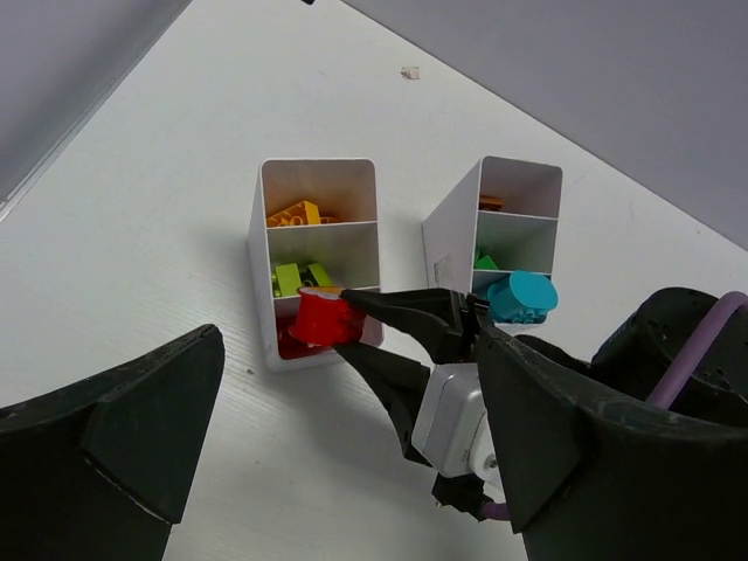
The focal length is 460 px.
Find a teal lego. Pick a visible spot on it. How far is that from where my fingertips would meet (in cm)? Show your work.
Where the fingertips would meet: at (348, 336), depth ≈ 14.9 cm
Teal lego: at (521, 296), depth ≈ 42.4 cm
Ahead = object depth − fingertip depth = 42.4 − 14.9 = 27.5 cm
Right of the fingertips ≈ 15.0 cm
Down from the fingertips ≈ -0.6 cm
Straight-line distance = √(ahead² + right² + down²) = √(27.5² + 15.0² + (-0.6)²) = 31.3 cm
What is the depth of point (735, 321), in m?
0.21
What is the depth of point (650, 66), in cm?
54.3
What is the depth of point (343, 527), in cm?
40.8
